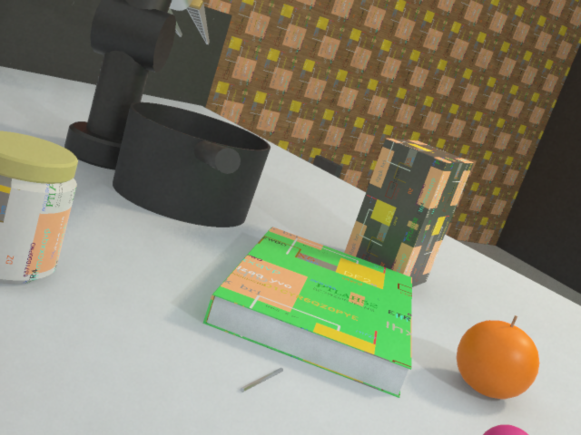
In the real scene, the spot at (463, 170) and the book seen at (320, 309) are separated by 29.8 centimetres, point to point.
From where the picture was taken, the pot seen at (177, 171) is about 75.9 centimetres away.
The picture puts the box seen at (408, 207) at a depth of 75.7 centimetres.
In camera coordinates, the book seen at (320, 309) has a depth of 58.6 centimetres.
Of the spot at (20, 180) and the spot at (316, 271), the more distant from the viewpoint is the spot at (316, 271).
